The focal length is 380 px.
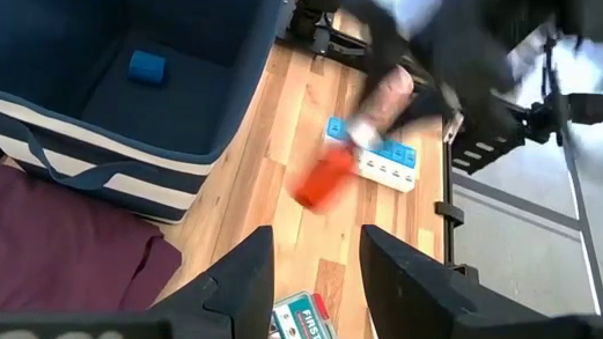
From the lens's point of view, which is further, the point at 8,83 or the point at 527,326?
the point at 8,83

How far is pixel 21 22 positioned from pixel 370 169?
1.790ft

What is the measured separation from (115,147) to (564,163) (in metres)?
2.81

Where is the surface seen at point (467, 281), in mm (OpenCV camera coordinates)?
(31, 21, 71)

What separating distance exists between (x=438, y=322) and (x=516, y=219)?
2310 millimetres

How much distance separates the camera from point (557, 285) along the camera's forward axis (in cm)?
191.7

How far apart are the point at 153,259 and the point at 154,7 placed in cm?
42.4

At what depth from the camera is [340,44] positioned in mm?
851

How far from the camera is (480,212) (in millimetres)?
1993

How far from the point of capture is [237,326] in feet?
0.18

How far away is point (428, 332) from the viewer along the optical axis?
0.221ft

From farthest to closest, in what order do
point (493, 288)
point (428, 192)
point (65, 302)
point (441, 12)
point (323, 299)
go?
point (493, 288) → point (428, 192) → point (323, 299) → point (65, 302) → point (441, 12)

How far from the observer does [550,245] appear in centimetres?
204.2

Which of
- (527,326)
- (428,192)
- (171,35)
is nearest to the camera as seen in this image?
(527,326)

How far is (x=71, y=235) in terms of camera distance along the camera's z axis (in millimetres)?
415

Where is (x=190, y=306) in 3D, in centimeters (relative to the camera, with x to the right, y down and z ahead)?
(-1.8, 2.2, 6.0)

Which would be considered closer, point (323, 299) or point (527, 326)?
point (527, 326)

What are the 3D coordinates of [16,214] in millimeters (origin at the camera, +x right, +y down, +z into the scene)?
(-318, 50, 402)

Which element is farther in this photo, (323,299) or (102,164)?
(323,299)

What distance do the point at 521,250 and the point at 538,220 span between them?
276mm

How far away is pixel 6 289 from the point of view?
369 millimetres

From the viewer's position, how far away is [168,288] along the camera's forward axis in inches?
19.83

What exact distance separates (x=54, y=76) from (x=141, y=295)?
0.32 m
